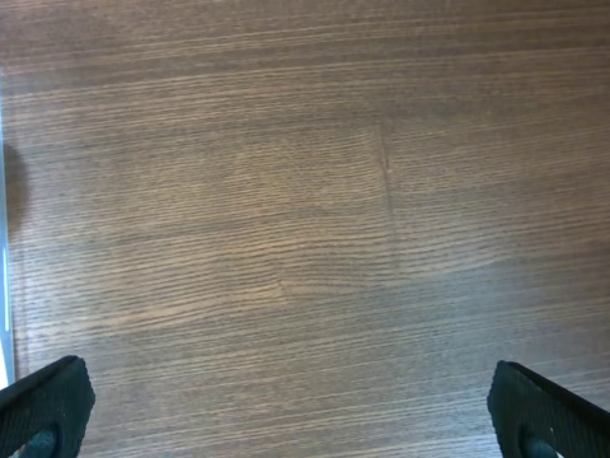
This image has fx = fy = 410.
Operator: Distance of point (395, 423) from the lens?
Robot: 24.8 cm
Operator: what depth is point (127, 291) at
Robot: 23.7 cm
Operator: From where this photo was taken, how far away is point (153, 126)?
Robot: 25.0 cm
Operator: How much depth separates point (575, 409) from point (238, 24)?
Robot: 19.5 cm
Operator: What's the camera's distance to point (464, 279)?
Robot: 26.4 cm
